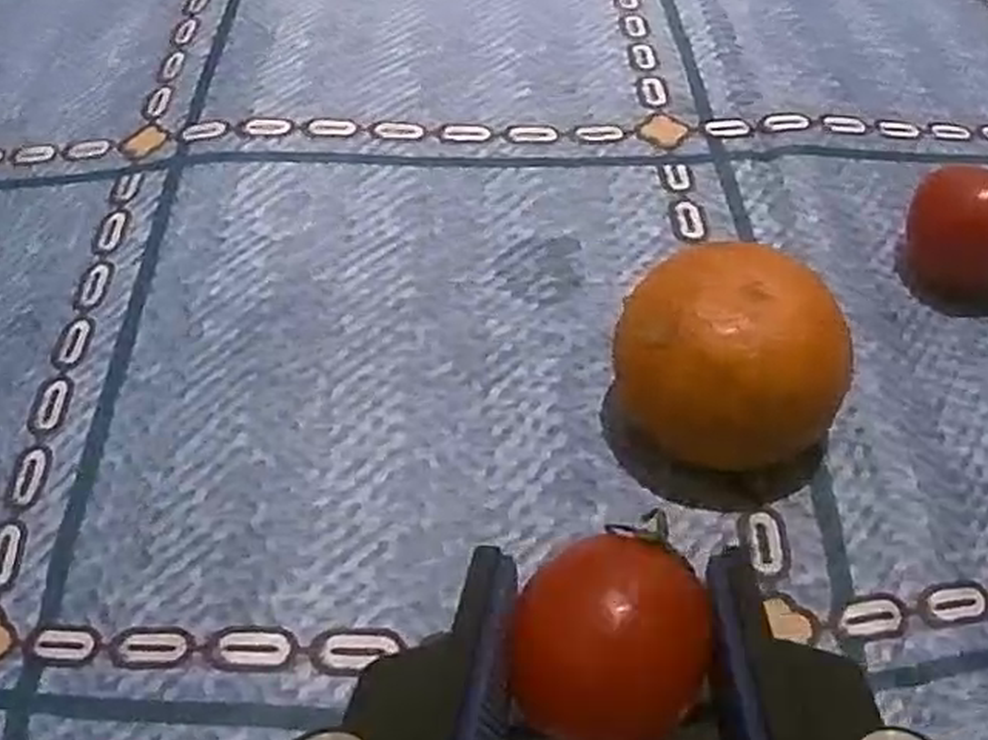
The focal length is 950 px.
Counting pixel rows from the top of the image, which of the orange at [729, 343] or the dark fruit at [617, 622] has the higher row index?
The dark fruit
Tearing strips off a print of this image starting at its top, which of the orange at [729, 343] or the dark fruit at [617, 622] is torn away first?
The orange
